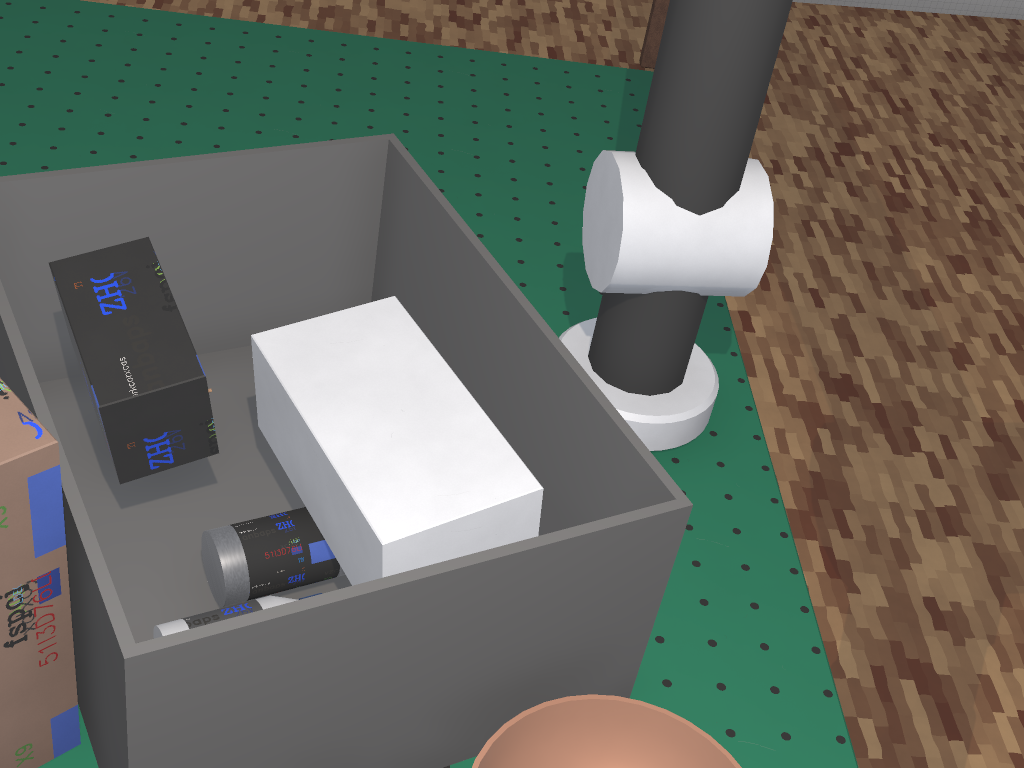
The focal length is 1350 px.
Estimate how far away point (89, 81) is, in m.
1.310
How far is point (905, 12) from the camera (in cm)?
394.7
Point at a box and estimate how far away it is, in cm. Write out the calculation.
Location: (136, 359)
Opposite edges: (100, 249), (175, 466)
Span in the image = sqrt((175 - 100)^2 + (466 - 249)^2) = 230 px
True span ≈ 14.2 cm
Depth = focal length * true span / span in the image = 1350 * 14.2 / 230 = 83.3 cm
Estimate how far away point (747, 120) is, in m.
0.874
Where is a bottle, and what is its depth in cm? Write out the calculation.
Location: (266, 557)
Opposite edges: (205, 571), (325, 540)
Span in the image = sqrt((325 - 205)^2 + (571 - 540)^2) = 124 px
True span ≈ 7.5 cm
Depth = focal length * true span / span in the image = 1350 * 7.5 / 124 = 81.7 cm
